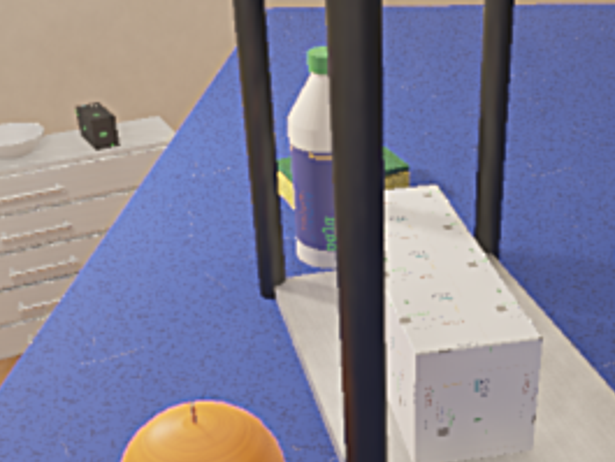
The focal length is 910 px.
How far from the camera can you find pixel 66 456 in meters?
0.522

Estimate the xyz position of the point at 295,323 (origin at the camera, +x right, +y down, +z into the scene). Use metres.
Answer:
(-0.008, 0.063, 0.619)

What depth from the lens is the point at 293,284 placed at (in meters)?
0.670

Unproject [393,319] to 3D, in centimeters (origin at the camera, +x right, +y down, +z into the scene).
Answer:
(4.7, 4.8, 49.2)

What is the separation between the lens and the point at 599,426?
49.9 centimetres

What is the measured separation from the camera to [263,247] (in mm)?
656

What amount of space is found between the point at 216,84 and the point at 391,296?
732mm

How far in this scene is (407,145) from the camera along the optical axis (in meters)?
0.954

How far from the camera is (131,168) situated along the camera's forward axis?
86.45 inches

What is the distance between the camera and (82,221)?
86.46 inches

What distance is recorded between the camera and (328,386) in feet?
1.804

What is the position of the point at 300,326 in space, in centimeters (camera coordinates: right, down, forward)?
(-0.5, 6.5, 61.6)

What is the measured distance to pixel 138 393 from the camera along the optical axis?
575 millimetres
